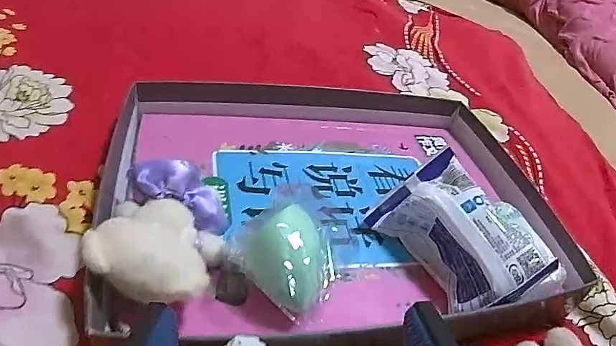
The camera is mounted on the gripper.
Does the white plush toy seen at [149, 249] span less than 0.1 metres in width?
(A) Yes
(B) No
A
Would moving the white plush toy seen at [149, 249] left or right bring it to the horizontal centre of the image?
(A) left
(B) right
B
